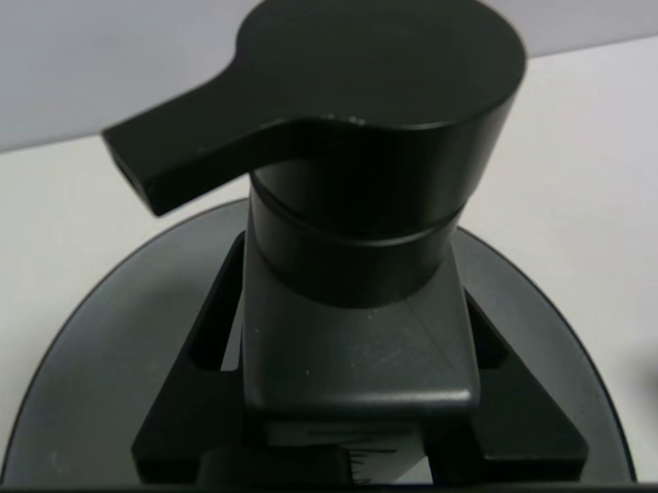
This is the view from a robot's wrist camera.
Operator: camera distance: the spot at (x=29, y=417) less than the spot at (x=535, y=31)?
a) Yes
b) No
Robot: a
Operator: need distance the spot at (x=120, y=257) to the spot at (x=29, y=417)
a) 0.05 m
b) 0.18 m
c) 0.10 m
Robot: c
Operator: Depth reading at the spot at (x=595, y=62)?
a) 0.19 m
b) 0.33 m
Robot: b
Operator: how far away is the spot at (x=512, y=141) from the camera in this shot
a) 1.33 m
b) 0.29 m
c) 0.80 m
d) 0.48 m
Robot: b
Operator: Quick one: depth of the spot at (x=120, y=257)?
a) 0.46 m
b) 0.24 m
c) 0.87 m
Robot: b
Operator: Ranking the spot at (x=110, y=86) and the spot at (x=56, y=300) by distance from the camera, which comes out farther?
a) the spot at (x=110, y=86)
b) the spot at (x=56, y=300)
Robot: a
